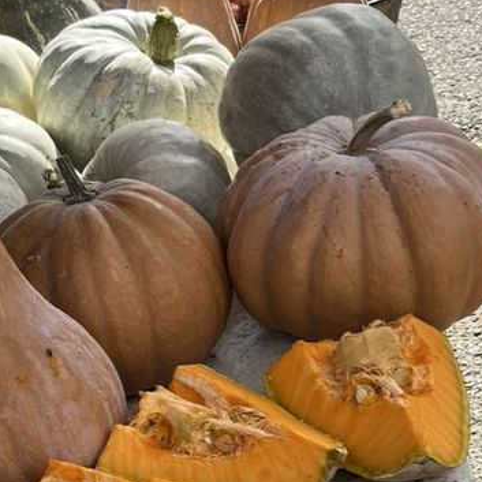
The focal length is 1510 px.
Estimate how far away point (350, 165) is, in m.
1.546
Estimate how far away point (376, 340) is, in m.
1.421
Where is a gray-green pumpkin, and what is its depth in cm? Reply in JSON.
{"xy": [318, 74], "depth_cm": 186.1}
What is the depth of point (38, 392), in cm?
136.4
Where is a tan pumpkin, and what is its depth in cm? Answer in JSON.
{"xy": [365, 224], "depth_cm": 151.3}
